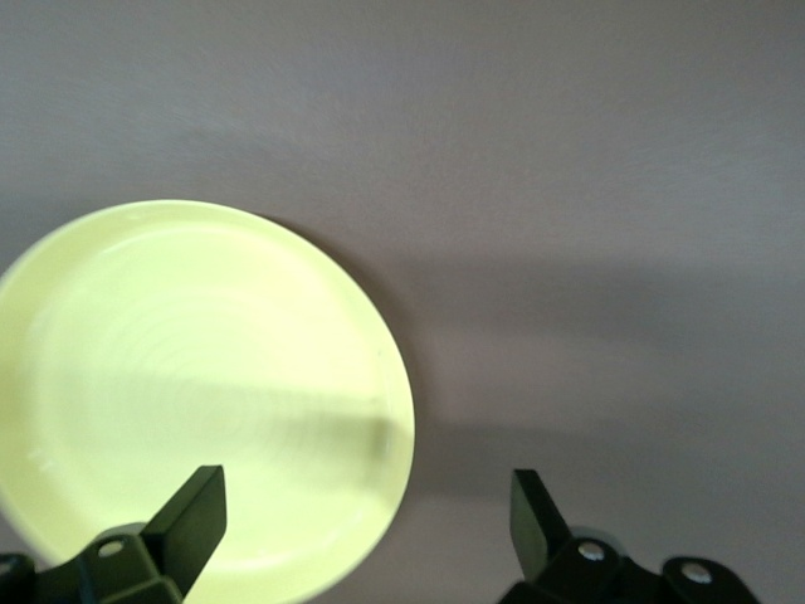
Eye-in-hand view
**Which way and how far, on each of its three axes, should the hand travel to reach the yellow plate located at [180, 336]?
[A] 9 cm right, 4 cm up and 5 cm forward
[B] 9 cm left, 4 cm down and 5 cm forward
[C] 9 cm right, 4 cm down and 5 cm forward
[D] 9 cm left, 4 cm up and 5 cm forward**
[D] 9 cm left, 4 cm up and 5 cm forward

